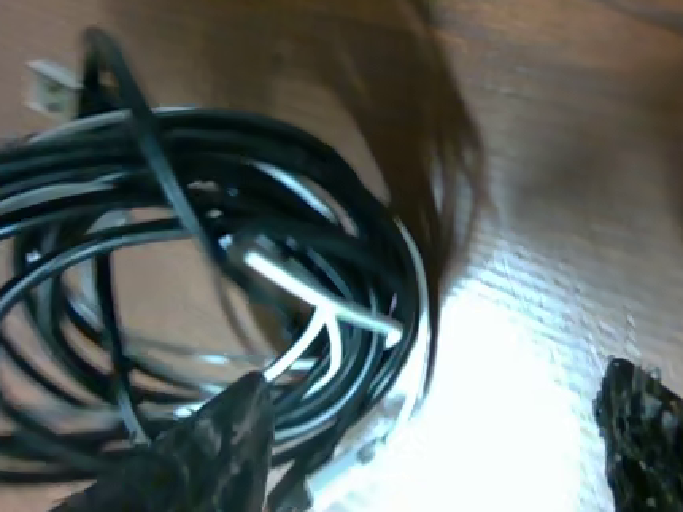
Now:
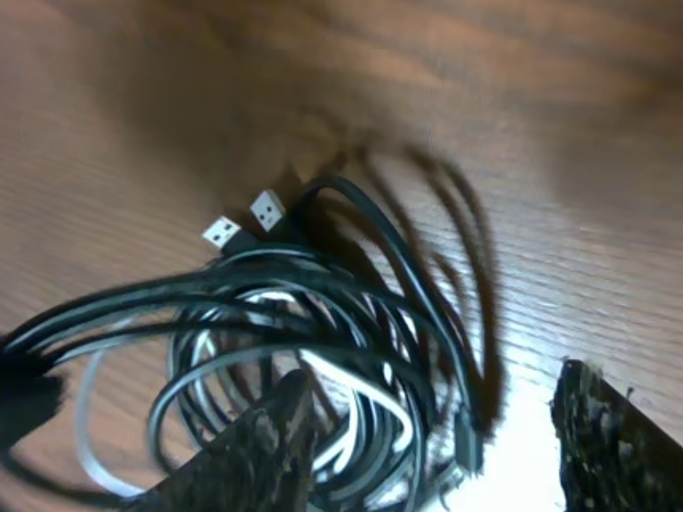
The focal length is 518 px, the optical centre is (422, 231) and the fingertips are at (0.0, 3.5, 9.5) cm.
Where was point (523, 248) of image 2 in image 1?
[520, 244]
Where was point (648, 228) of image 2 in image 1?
[677, 235]
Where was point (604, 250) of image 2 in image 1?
[618, 256]
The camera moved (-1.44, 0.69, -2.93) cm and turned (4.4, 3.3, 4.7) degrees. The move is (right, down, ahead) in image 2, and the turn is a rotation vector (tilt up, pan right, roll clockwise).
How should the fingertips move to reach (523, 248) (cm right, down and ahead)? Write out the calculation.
In image 1: (520, 244)
Lens distortion: small
Corrected for the turn = (520, 244) rotated by (-4.4, -3.3, -4.7) degrees = (492, 277)
Shift in x = 492 − 523 = -31 px
Pixels from centre = 492 − 422 = 70 px
Depth = (focal length × move right − pixels from centre × move ahead) ÷ shift = (518 × (-1.44) − 70 × (-2.93)) ÷ (-31) = (-745.92 − (-205.1)) ÷ (-31) = -540.82 ÷ (-31) = 17.4 cm
Right of the camera = (x − centre x) × depth ÷ focal length = (523 − 422) × 17.4 ÷ 518 = 3.4 cm
Down from the camera = (y − centre y) × depth ÷ focal length = (248 − 231) × 17.4 ÷ 518 = 0.6 cm
Offset = (right, down, depth) − fingertips = (3.4, 0.6, 17.4) − (0.0, 3.5, 9.5) = (3.4, -2.9, 7.9) cm
Is that point where the fingertips would close? no
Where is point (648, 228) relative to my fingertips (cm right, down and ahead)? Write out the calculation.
In image 1: (677, 235)
Lens distortion: small
Corrected for the turn = (677, 235) rotated by (-4.4, -3.3, -4.7) degrees = (642, 255)
Shift in y = 255 − 228 = 27 px
Pixels from centre = 255 − 231 = 24 px
Depth = (focal length × move down − pixels from centre × move ahead) ÷ shift = (518 × 0.69 − 24 × (-2.93)) ÷ 27 = (357.42 − (-70.32)) ÷ 27 = 427.74 ÷ 27 = 15.8 cm
Right of the camera = (x − centre x) × depth ÷ focal length = (648 − 422) × 15.8 ÷ 518 = 6.9 cm
Down from the camera = (y − centre y) × depth ÷ focal length = (228 − 231) × 15.8 ÷ 518 = -0.1 cm
Offset = (right, down, depth) − fingertips = (6.9, -0.1, 15.8) − (0.0, 3.5, 9.5) = (6.9, -3.6, 6.3) cm
Is that point where the fingertips would close? no
